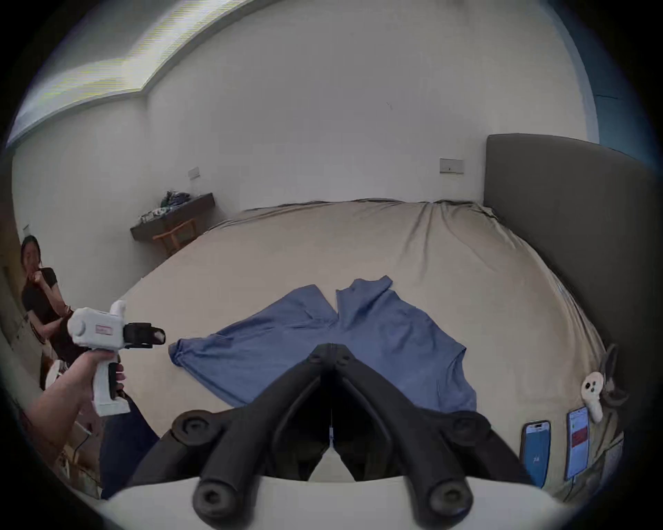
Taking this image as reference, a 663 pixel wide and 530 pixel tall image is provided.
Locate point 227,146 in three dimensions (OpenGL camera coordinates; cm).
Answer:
(-86.4, 99.4, -129.9)

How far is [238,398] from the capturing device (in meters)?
0.30

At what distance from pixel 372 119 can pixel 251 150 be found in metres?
0.93

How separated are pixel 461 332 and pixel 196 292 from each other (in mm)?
863

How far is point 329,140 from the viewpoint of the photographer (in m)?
1.15

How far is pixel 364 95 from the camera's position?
3.016ft

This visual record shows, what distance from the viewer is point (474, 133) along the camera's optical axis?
2.786 feet

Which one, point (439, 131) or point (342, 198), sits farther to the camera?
point (342, 198)

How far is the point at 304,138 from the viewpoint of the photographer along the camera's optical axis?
117.1 centimetres

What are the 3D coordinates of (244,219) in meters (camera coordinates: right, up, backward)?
(-0.654, 0.348, -1.361)

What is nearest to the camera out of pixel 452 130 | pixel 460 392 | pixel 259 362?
pixel 460 392

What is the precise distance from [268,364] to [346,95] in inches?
56.47

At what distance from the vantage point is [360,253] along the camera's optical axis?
714 mm

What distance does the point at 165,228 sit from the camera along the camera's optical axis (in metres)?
1.17

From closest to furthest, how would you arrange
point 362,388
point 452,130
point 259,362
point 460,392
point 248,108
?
point 362,388 → point 460,392 → point 259,362 → point 452,130 → point 248,108

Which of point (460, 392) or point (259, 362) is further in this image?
point (259, 362)

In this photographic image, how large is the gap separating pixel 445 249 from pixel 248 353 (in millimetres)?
720

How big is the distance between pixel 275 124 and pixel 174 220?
3.571 feet

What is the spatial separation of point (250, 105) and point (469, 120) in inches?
60.39

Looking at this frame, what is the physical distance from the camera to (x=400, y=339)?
0.39 meters

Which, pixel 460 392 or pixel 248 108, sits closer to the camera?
pixel 460 392

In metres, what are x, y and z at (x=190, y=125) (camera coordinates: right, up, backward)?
(-1.318, 1.313, -1.215)

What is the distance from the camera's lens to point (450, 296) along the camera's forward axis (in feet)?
1.54
